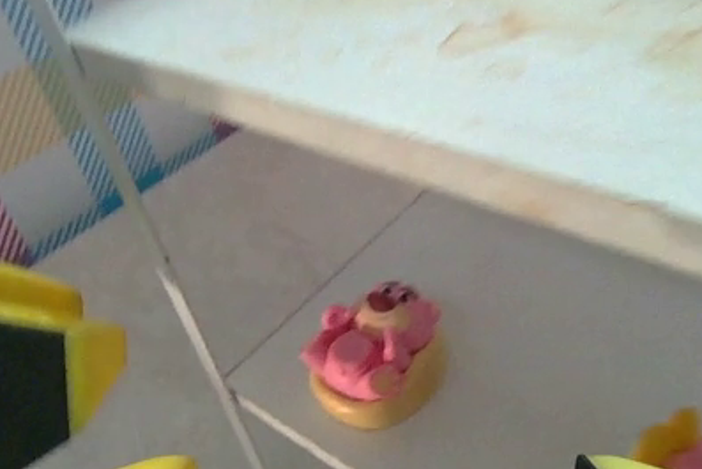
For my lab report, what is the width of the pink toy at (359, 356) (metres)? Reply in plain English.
The breadth of the pink toy at (359, 356) is about 0.045 m.
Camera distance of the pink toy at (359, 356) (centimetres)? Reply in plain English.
From the viewpoint of this photo, the pink toy at (359, 356) is 28.2 cm away.
